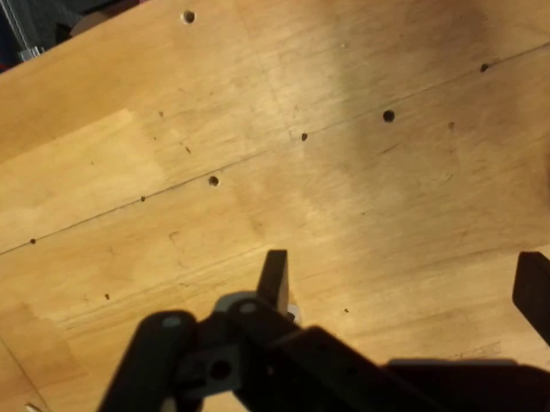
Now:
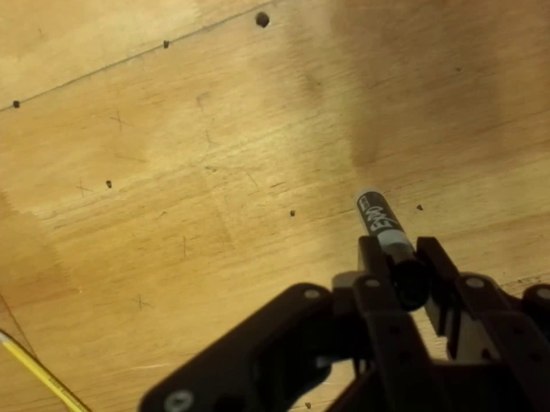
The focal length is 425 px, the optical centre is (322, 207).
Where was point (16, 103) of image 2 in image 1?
[33, 240]
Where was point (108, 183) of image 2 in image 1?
[106, 296]
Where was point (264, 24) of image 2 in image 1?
[215, 184]
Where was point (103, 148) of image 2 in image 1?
[101, 271]
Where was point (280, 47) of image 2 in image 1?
[228, 200]
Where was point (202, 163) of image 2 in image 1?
[177, 281]
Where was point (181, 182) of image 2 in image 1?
[162, 295]
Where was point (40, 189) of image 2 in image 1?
[55, 301]
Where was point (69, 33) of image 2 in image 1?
[69, 191]
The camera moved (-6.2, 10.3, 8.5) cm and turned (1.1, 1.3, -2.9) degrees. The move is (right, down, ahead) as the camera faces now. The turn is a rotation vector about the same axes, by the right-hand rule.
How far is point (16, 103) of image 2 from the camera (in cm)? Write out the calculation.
Match in image 1: (33, 240)
Lens distortion: small
With the camera's turn undone = (33, 240) rotated by (-1.1, -1.3, 2.9) degrees = (17, 234)
Shift in y = 234 - 103 = 131 px
Pixels from centre = 234 - 207 = 27 px
Depth = (focal length * move down - pixels from centre * move ahead) / shift = (425 * 10.3 - 27 * 8.5) / 131 = (4377.5 - 229.5) / 131 = 4148 / 131 = 31.7 cm
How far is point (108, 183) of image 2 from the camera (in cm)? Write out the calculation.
Match in image 1: (106, 296)
Lens distortion: small
With the camera's turn undone = (106, 296) rotated by (-1.1, -1.3, 2.9) degrees = (88, 294)
Shift in y = 294 - 183 = 111 px
Pixels from centre = 294 - 207 = 87 px
Depth = (focal length * move down - pixels from centre * move ahead) / shift = (425 * 10.3 - 87 * 8.5) / 111 = (4377.5 - 739.5) / 111 = 3638 / 111 = 32.8 cm
